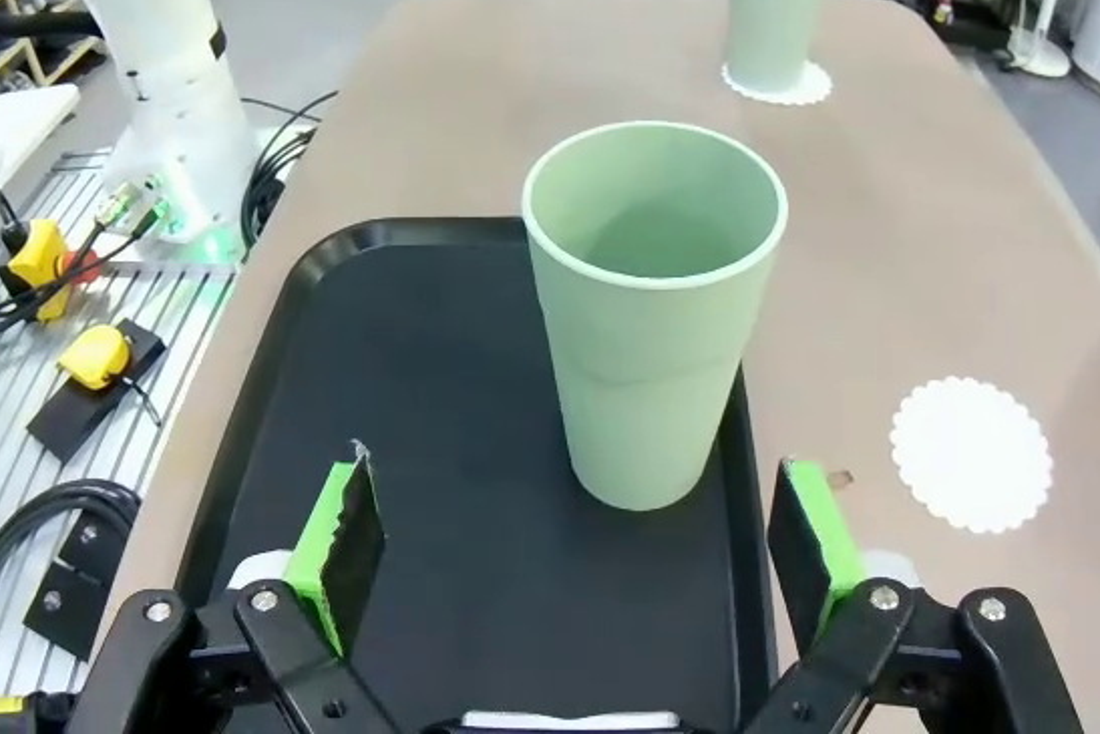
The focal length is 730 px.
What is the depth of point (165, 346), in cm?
59.5
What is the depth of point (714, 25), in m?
0.683
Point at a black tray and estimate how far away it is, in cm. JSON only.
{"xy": [417, 375], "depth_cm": 38.6}
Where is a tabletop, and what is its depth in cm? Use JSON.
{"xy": [517, 71], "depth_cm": 62.5}
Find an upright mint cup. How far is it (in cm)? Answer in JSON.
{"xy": [656, 314], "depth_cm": 21.2}
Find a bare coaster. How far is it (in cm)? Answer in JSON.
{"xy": [972, 455], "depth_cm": 33.1}
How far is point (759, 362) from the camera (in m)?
0.385
